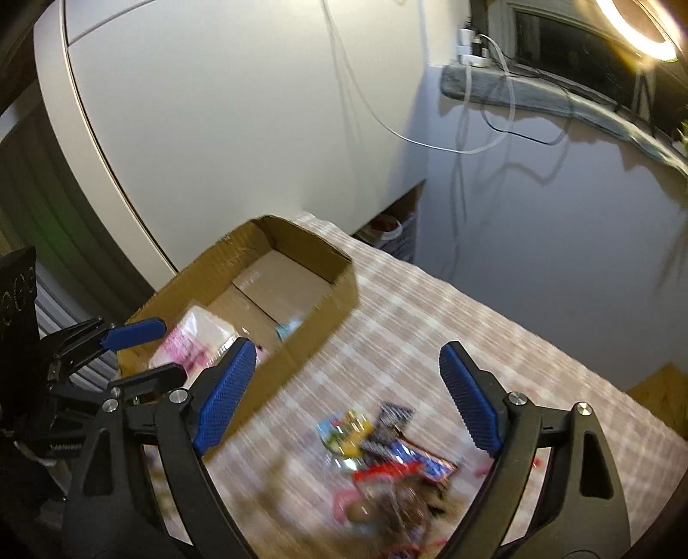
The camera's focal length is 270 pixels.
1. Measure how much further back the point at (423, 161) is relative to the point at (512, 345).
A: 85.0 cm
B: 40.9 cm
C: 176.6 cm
B
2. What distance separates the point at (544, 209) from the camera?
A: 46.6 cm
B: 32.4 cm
A
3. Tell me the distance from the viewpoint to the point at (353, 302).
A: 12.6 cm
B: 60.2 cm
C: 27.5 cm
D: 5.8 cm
C
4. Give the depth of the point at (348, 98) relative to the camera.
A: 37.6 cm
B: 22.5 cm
A
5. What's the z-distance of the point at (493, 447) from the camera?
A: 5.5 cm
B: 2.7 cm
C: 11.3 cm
A
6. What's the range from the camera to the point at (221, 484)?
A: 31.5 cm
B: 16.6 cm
B
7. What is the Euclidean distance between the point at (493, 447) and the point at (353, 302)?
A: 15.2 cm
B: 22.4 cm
B
